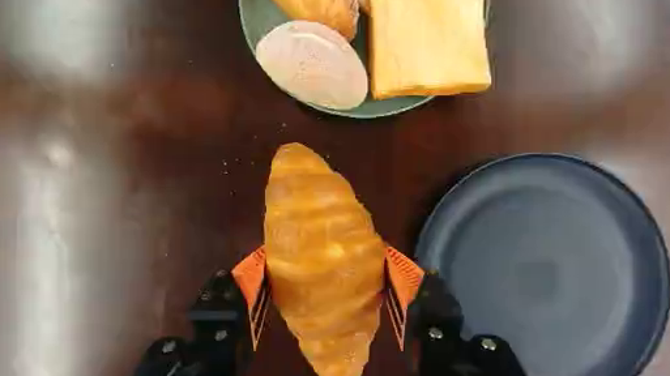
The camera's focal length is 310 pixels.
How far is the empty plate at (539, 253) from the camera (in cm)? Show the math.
Physical span ≈ 25.7 cm
Endpoints: (461, 180), (651, 358)
Apparent span = sqrt((651 - 461)^2 + (358 - 180)^2) = 260 px
Distance from the camera = focal length * physical span / apparent span = 310 * 25.7 / 260 = 30.6 cm
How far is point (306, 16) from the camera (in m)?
0.29
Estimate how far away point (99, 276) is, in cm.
33.1
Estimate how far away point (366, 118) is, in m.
0.32
